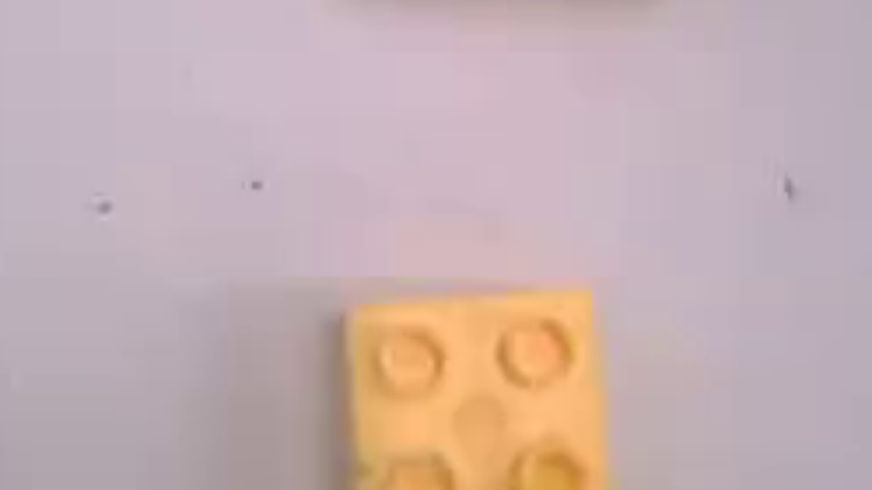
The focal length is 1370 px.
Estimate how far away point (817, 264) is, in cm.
20.0
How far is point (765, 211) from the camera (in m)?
0.200
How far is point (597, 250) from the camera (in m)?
0.197
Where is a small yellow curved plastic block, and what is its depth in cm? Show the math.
Position in the image: (481, 467)
Opposite edges: (347, 482), (605, 463)
Size in pixels = sqrt((605 - 347)**2 + (482 - 463)**2) = 259 px
Physical size ~ 3.2 cm
Depth = focal length * physical size / size in pixels = 1370 * 3.2 / 259 = 16.9 cm
